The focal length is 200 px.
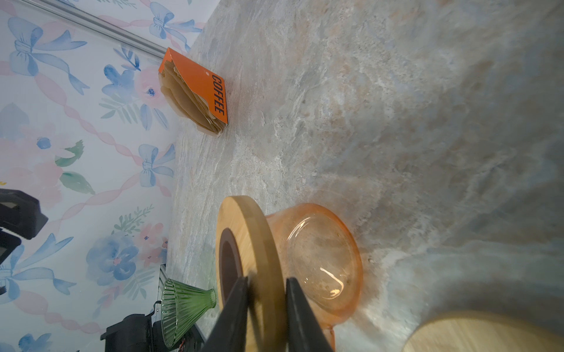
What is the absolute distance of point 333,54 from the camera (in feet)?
0.692

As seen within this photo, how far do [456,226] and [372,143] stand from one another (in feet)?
0.259

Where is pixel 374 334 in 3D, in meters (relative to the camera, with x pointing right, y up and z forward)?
(0.086, -0.118, 0.157)

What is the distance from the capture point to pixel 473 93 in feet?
0.410

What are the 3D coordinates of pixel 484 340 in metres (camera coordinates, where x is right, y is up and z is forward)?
(0.105, -0.075, 0.096)

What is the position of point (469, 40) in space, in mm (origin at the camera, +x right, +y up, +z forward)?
(132, 82, 129)

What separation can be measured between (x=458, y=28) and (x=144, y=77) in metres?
0.853

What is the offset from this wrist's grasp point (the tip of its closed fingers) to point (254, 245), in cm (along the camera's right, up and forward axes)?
(-0.5, 1.9, 0.2)

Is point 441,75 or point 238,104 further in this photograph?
point 238,104

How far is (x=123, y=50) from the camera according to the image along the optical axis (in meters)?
0.679

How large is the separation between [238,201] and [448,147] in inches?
5.62

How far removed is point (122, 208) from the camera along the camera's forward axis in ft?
2.168

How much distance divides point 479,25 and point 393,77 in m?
0.050

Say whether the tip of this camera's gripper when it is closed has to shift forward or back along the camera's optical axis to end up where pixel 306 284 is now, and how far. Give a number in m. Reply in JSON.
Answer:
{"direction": "forward", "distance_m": 0.094}

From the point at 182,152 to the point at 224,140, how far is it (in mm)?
292

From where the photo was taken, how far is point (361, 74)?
7.27 inches

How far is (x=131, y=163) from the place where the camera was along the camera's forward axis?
2.237 ft

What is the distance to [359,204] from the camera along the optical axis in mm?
176

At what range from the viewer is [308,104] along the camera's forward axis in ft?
0.760

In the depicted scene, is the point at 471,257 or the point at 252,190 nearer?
the point at 471,257

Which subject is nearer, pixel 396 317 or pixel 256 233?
pixel 256 233

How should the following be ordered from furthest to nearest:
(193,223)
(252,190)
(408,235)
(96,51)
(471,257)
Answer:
(96,51), (193,223), (252,190), (408,235), (471,257)

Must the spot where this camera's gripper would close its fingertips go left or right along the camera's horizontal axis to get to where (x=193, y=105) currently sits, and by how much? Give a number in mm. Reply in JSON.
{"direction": "left", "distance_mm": 139}

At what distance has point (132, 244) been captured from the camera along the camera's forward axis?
2.216ft

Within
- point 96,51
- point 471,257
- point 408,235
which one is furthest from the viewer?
point 96,51

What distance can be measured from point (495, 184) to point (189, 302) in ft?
1.276

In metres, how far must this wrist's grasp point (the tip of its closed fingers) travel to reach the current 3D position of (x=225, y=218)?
0.053
